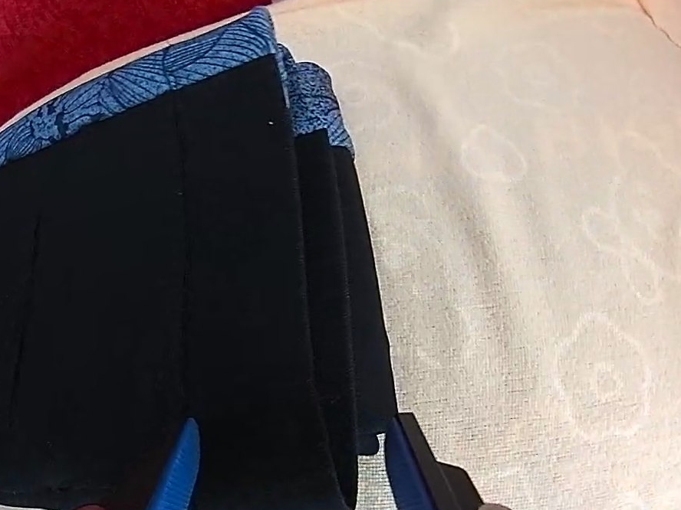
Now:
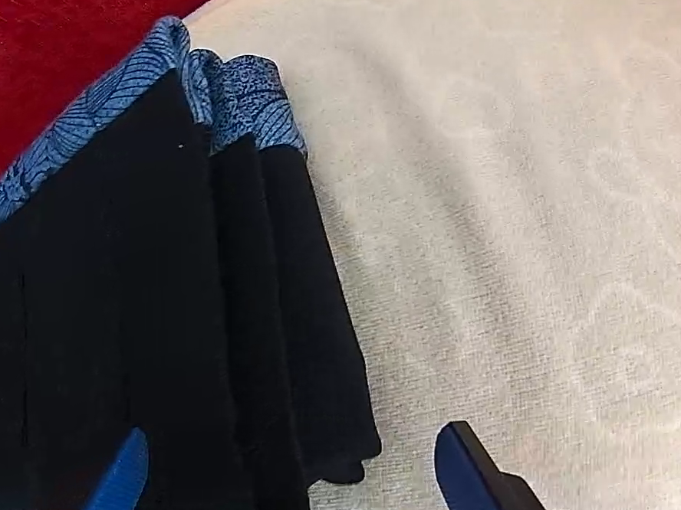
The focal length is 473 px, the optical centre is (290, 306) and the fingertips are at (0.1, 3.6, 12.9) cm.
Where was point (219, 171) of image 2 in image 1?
[300, 155]
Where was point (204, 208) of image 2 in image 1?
[290, 182]
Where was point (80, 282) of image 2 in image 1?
[126, 229]
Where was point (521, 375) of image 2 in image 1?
[514, 376]
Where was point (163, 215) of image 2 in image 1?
[245, 180]
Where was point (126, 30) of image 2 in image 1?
[178, 10]
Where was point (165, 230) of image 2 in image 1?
[245, 194]
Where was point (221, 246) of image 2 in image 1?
[298, 219]
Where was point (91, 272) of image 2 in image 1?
[144, 221]
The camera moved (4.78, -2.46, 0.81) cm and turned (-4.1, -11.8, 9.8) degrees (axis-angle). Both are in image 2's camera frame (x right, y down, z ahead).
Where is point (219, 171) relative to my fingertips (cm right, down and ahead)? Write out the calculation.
Same point in image 1: (300, 155)
Lens distortion: small
Corrected for the turn = (300, 155) rotated by (4.1, 11.8, -9.8) degrees = (370, 105)
Parallax in x = 370 - 219 = 151 px
Pixels from centre = 370 - 290 = 80 px
Depth = (focal length * move right - pixels from centre * move ahead) / parallax = (473 * 4.78 - 80 * 0.81) / 151 = (2260.94 - 64.8) / 151 = 2196.14 / 151 = 14.5 cm
Right of the camera ≈ -2.3 cm
Down from the camera ≈ -4.3 cm
Offset = (right, down, depth) - fingertips = (-2.3, -4.3, 14.5) - (0.1, 3.6, 12.9) = (-2.4, -7.9, 1.6) cm
Would the fingertips close on that exact spot? no
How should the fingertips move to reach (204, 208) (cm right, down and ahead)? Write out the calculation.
Same point in image 1: (290, 182)
Lens distortion: small
Corrected for the turn = (290, 182) rotated by (4.1, 11.8, -9.8) degrees = (364, 136)
Parallax in x = 364 - 204 = 160 px
Pixels from centre = 364 - 290 = 74 px
Depth = (focal length * move right - pixels from centre * move ahead) / parallax = (473 * 4.78 - 74 * 0.81) / 160 = (2260.94 - 59.94) / 160 = 2201 / 160 = 13.8 cm
Right of the camera = (x - centre x) * depth / focal length = (204 - 290) * 13.8 / 473 = -2.5 cm
Down from the camera = (y - centre y) * depth / focal length = (208 - 306) * 13.8 / 473 = -2.9 cm
Offset = (right, down, depth) - fingertips = (-2.5, -2.9, 13.8) - (0.1, 3.6, 12.9) = (-2.6, -6.5, 0.9) cm
Would the fingertips close on that exact spot? no
